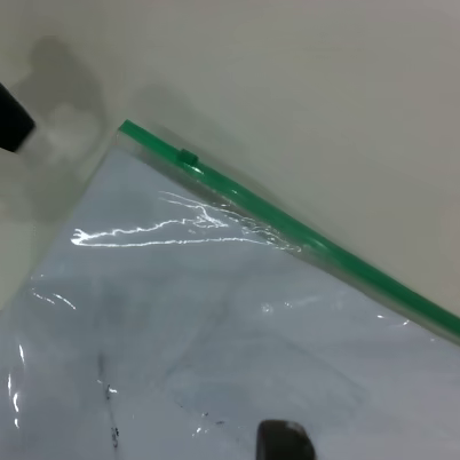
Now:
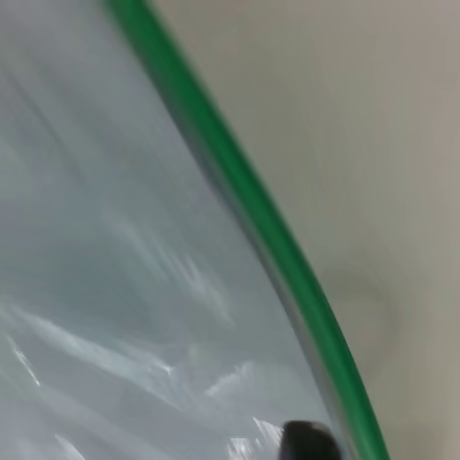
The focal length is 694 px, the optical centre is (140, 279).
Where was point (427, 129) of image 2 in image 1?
out of view
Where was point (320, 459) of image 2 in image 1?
on the gripper
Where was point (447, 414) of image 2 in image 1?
out of view
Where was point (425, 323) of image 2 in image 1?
out of view
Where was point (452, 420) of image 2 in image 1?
out of view
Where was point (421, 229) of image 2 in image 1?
out of view
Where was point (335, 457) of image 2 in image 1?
on the gripper
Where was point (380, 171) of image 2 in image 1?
out of view
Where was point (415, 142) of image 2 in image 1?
out of view
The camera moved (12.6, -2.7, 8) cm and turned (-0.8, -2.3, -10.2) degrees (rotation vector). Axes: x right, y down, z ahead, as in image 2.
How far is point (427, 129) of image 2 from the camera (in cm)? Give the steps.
Same point in image 1: out of view, so can't triangulate
Depth ≈ 24.3 cm
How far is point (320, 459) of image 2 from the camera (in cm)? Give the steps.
Same point in image 1: it moves with the camera, so can't triangulate
Depth ≈ 10.6 cm
